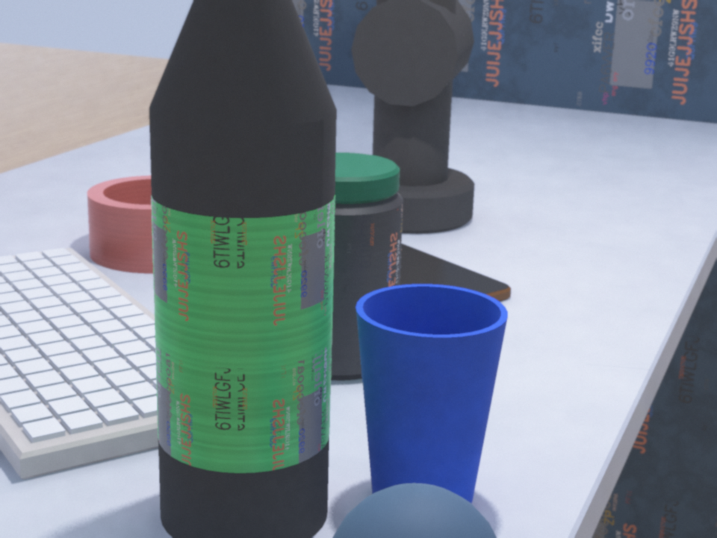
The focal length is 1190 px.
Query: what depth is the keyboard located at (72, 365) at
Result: 25.8 in
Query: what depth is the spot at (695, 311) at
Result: 59.9 in
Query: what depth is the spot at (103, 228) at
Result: 33.8 in
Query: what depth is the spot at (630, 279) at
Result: 34.5 in
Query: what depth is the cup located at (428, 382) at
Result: 20.1 in
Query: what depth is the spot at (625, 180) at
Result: 45.8 in
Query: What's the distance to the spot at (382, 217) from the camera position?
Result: 25.9 in
